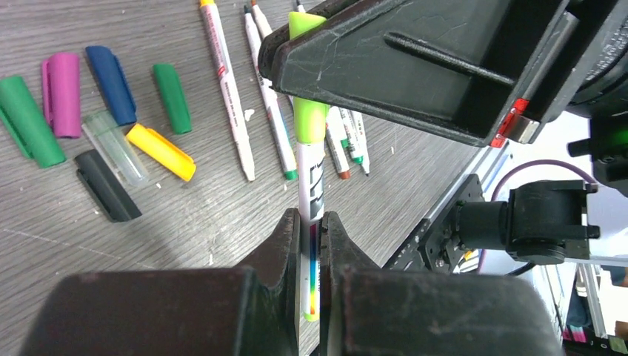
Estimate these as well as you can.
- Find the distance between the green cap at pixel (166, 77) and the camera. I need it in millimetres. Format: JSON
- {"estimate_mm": 188}
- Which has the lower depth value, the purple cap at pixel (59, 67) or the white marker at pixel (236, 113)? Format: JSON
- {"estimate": "purple cap"}
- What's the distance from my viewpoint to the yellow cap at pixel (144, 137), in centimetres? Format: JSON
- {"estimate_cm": 17.8}
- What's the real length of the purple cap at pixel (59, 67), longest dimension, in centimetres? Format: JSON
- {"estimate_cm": 4.1}
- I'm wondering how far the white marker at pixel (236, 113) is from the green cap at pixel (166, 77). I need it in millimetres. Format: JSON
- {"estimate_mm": 48}
